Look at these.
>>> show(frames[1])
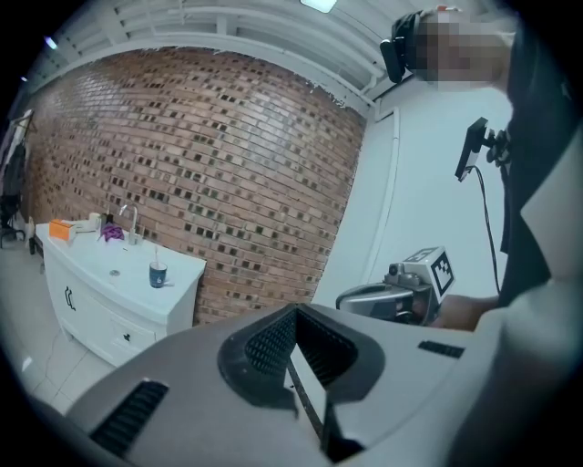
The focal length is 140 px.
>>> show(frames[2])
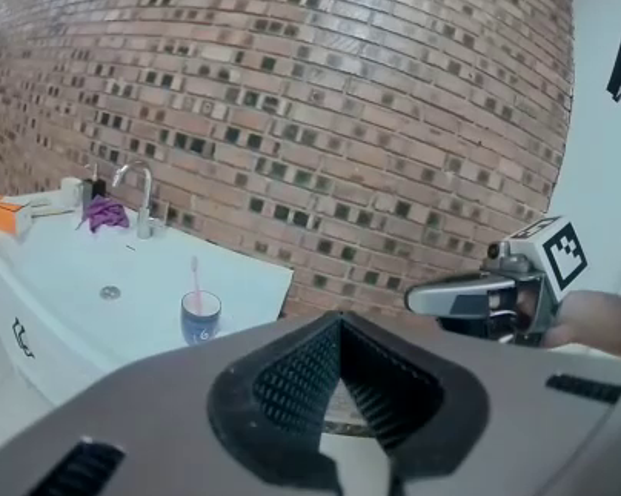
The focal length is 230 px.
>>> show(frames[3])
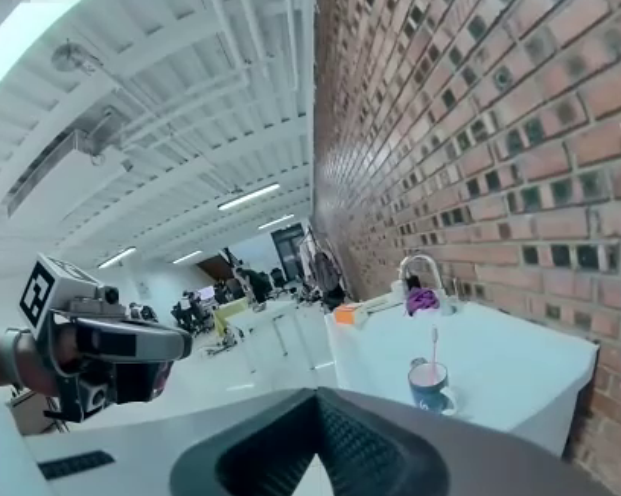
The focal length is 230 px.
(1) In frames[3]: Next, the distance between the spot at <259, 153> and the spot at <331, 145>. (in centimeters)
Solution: 196 cm
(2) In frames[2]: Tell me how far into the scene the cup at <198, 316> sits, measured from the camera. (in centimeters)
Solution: 42 cm
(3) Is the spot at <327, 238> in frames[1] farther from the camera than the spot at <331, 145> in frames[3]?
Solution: no
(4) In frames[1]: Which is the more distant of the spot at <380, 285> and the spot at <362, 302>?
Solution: the spot at <380, 285>
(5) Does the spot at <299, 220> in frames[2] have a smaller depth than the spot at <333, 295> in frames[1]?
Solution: yes
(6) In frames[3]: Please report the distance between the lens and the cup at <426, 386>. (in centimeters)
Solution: 33 cm
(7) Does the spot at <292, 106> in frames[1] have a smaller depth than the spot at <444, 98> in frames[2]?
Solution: no
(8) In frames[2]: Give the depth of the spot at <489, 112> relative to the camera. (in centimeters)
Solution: 53 cm
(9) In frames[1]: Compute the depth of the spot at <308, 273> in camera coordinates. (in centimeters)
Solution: 103 cm
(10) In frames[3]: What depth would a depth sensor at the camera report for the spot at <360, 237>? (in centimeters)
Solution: 210 cm
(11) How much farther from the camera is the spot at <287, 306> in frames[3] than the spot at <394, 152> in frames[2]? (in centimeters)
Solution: 171 cm
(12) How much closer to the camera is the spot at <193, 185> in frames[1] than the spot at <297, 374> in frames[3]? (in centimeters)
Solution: 146 cm
